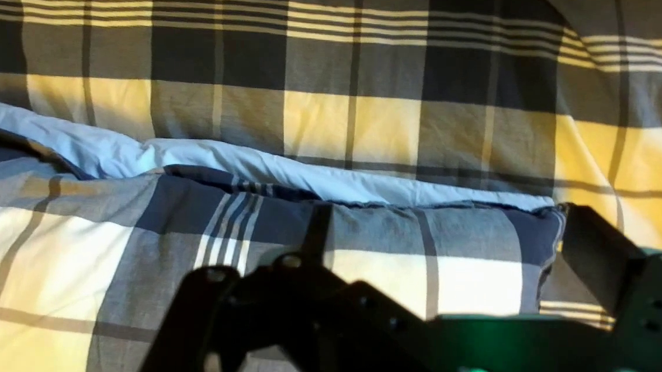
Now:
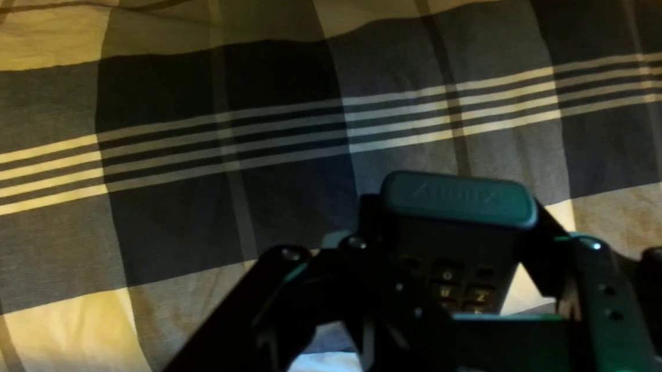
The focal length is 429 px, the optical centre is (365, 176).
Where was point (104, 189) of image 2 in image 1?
[150, 23]
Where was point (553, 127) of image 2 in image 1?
[419, 50]
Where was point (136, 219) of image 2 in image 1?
[162, 44]
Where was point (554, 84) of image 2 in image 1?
[427, 23]
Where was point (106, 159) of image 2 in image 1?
[154, 7]
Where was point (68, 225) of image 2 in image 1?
[129, 39]
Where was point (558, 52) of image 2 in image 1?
[435, 3]
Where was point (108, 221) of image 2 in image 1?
[149, 41]
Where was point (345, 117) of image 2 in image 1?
[289, 13]
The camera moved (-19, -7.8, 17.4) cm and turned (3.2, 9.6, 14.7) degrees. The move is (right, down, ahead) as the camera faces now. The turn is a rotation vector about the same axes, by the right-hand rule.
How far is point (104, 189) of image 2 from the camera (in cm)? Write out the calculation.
In image 1: (150, 23)
Lens distortion: small
Without the rotation = (150, 23) rotated by (-3.2, -9.6, -14.7) degrees = (22, 108)
Disparity in x = 22 - 104 = -82 px
Pixels from centre = 22 - 365 = -343 px
Depth = (focal length · move right - pixels from centre · move ahead) / disparity = (429 · (-19) - (-343) · 17.4) / (-82) = (-8151 - (-5968.2)) / (-82) = -2182.8 / (-82) = 26.6 cm
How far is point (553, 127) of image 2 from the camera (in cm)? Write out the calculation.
In image 1: (419, 50)
Lens distortion: small
Without the rotation = (419, 50) rotated by (-3.2, -9.6, -14.7) degrees = (317, 75)
Disparity in x = 317 - 553 = -236 px
Pixels from centre = 317 - 365 = -48 px
Depth = (focal length · move right - pixels from centre · move ahead) / disparity = (429 · (-19) - (-48) · 17.4) / (-236) = (-8151 - (-835.2)) / (-236) = -7315.8 / (-236) = 31.0 cm
